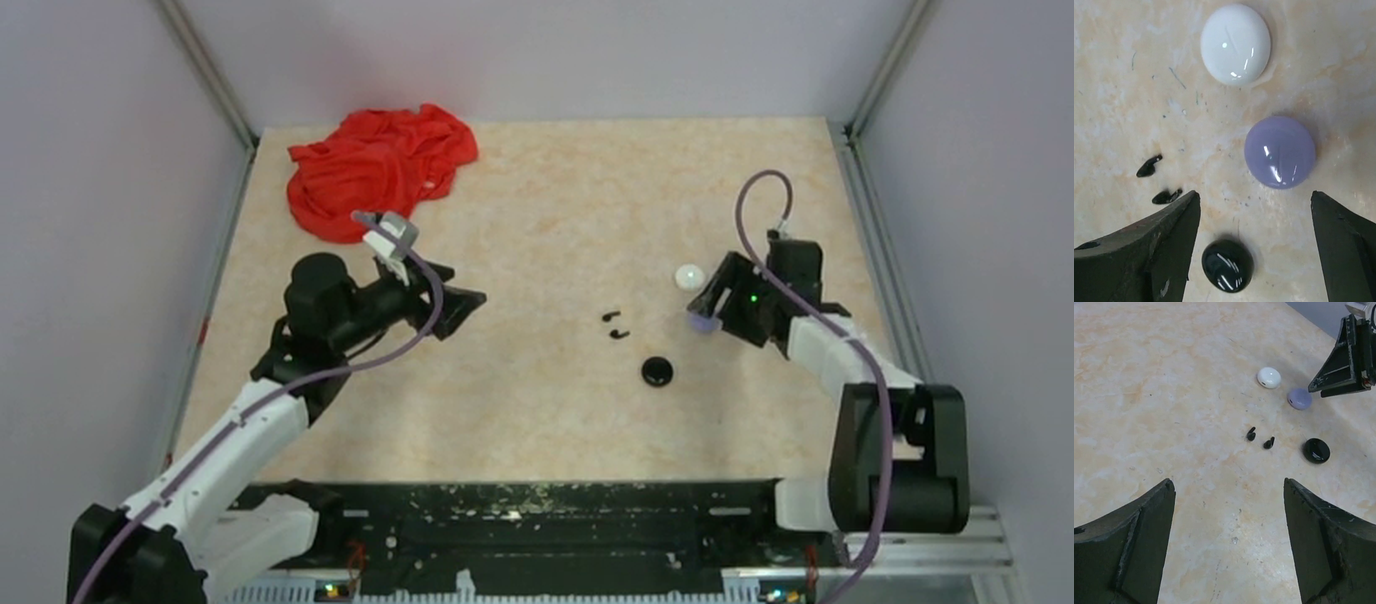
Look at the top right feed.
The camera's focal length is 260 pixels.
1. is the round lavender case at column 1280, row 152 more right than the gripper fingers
Yes.
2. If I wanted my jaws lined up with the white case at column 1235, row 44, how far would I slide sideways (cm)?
1.3 cm left.
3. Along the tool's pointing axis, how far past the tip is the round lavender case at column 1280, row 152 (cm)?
~2.9 cm.
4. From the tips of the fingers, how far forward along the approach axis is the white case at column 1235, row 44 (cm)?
~7.7 cm.
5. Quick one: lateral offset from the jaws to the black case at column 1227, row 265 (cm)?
2.7 cm left.
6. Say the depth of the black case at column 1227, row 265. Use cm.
~21.6 cm.
